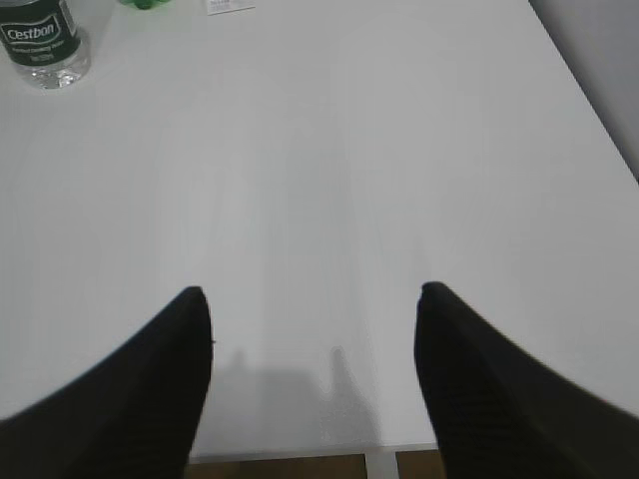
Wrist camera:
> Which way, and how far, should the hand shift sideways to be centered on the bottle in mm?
194 to the left
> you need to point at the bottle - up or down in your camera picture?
up
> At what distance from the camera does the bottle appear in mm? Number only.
366
